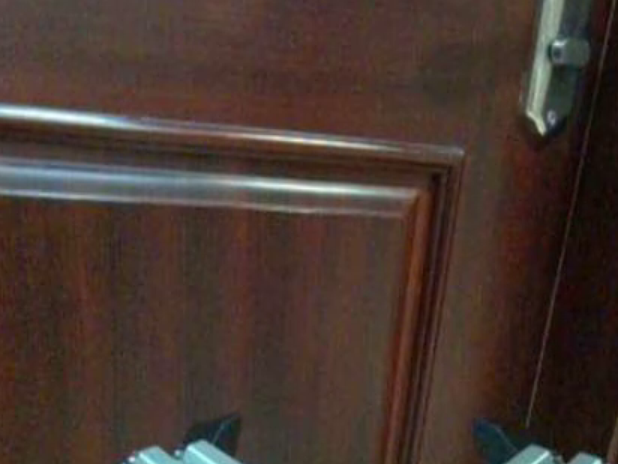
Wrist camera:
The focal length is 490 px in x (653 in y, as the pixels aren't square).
Operator: the depth at the spot at <300, 361>?
Robot: 417 mm.
Operator: Tell me if the spot at <254, 32> is nearer to the camera than 140 mm. (yes/no)
Robot: No.
Operator: Need depth of the spot at <179, 48> from the camera.
Robot: 346 mm.
